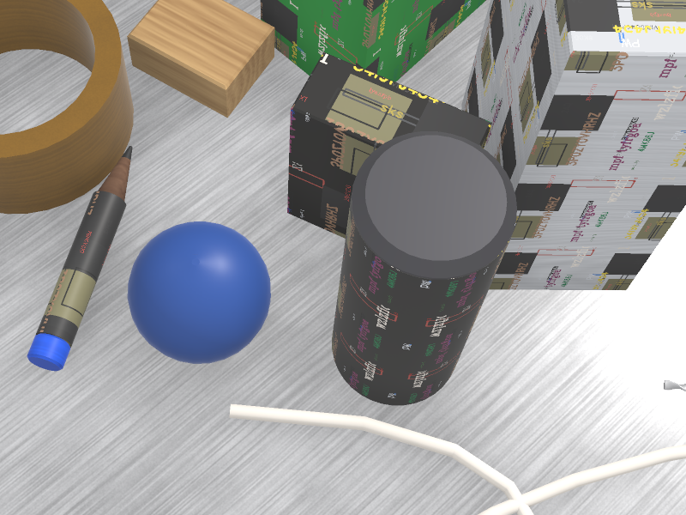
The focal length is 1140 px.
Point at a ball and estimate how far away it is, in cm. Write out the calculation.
Position in the image: (199, 292)
Edge pixels: (128, 292), (270, 292)
Size in the image = 270 − 128 = 142 px
True size ≈ 5.5 cm
Depth = focal length × true size / size in the image = 1140 × 5.5 / 142 = 44.2 cm
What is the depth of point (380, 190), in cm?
36.0
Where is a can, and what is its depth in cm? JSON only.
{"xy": [418, 263], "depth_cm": 35.1}
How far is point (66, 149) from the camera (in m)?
0.467
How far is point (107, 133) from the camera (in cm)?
48.6
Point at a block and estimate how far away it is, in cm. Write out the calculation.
Position in the image: (202, 50)
Edge pixels: (145, 14), (258, 76)
Size in the image = √((258 − 145)² + (76 − 14)²) = 129 px
True size ≈ 5.8 cm
Depth = focal length × true size / size in the image = 1140 × 5.8 / 129 = 51.3 cm
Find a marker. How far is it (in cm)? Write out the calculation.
Position in the image: (81, 270)
Edge pixels: (42, 368), (128, 147)
Size in the image = √((128 − 42)² + (368 − 147)²) = 237 px
True size ≈ 10.6 cm
Depth = focal length × true size / size in the image = 1140 × 10.6 / 237 = 51.0 cm
